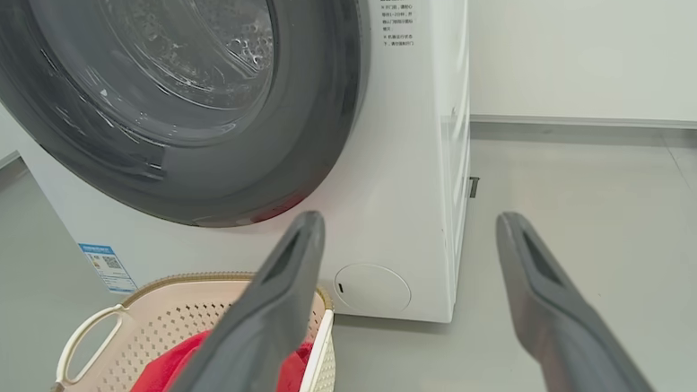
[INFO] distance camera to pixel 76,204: 0.654 m.
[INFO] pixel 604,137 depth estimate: 1.000 m.
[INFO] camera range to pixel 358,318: 0.670 m.
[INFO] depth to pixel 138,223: 0.643 m.
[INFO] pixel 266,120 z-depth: 0.451 m.
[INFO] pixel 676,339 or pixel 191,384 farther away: Pixel 676,339.
